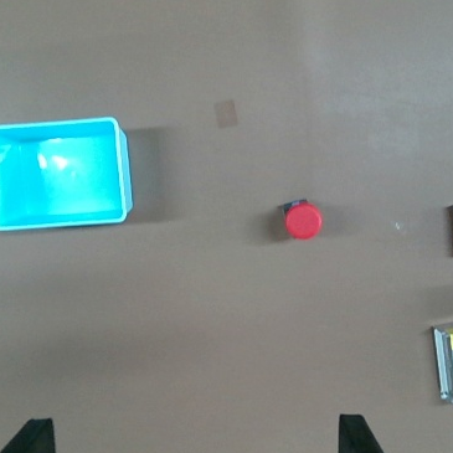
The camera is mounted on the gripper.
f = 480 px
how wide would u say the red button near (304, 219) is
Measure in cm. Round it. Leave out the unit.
4
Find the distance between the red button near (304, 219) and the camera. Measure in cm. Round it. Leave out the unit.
51
